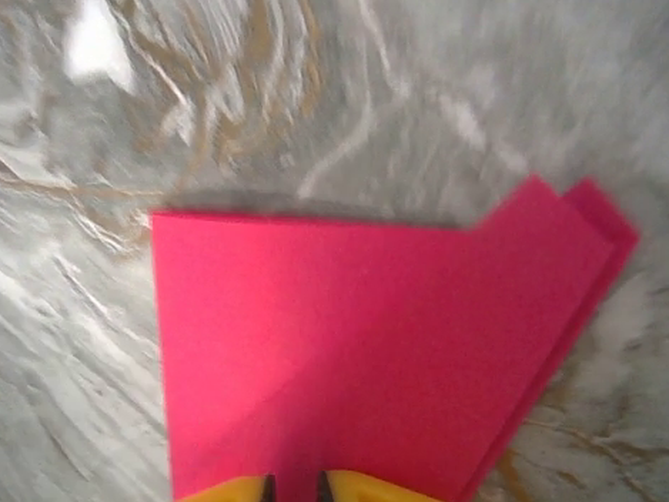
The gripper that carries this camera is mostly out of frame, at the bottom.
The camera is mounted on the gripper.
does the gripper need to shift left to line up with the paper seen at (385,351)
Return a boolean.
false

